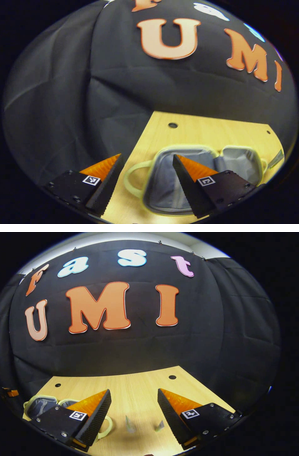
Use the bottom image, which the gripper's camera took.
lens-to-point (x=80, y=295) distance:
37.9 centimeters
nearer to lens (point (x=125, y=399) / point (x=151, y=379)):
Point (x=125, y=399)
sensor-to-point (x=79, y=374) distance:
54.4 centimeters
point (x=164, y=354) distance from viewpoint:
67.3 centimeters
